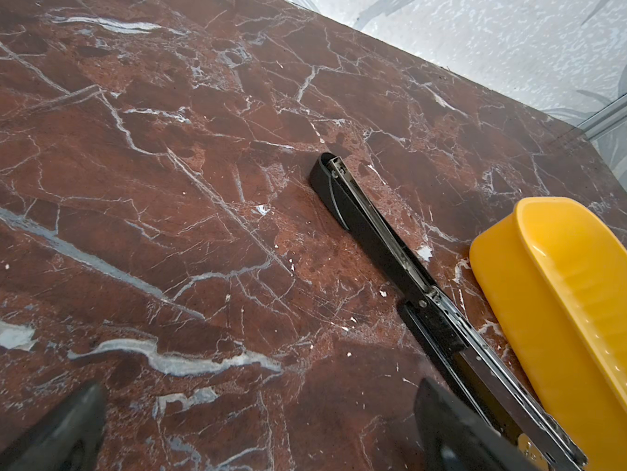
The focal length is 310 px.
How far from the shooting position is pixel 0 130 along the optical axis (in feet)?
0.592

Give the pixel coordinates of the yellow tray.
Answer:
(588, 327)

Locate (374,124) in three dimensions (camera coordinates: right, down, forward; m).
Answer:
(0.072, -0.130, 0.405)

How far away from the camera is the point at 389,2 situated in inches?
20.65

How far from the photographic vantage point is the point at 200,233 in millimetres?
225

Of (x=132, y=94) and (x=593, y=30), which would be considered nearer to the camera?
(x=132, y=94)

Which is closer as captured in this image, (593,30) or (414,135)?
(414,135)

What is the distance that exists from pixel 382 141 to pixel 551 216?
0.197 meters

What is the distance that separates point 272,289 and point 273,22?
0.351 metres

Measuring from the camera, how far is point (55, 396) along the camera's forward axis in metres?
0.145

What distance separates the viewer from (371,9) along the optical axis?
52.8 cm

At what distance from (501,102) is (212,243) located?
63.4cm

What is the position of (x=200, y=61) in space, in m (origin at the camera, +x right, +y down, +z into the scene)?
(-0.119, -0.171, 0.307)

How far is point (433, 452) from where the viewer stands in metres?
0.094

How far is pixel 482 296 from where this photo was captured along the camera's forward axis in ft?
1.156

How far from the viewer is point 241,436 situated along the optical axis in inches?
7.27

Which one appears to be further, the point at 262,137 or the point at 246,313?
the point at 262,137

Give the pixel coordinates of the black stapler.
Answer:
(384, 240)

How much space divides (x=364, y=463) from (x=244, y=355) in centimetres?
9.8
